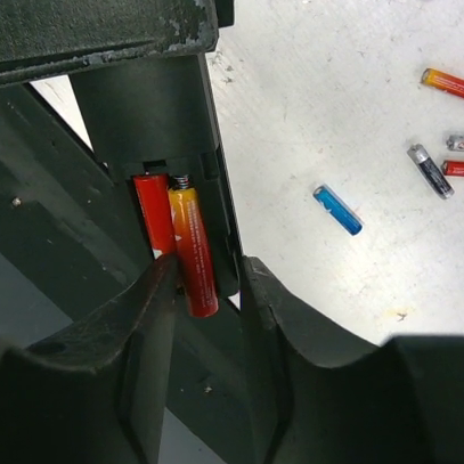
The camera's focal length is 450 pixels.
(1) How far forward along the gripper's pointing direction does the remote control at pixel x=162, y=117 sit relative to the gripper's fingertips?
Solution: Roughly 0.015 m
(2) What's the left-right separation from the fingertips to the remote control at pixel x=162, y=117?
Solution: Left: 0.011 m
